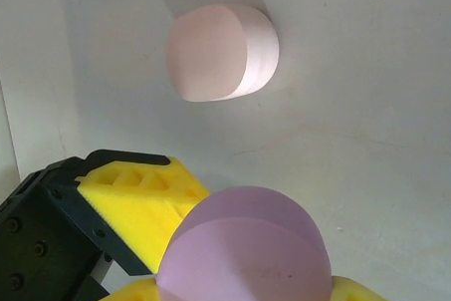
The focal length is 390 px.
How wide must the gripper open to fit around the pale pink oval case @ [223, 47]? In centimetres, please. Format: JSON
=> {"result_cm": 3.8}
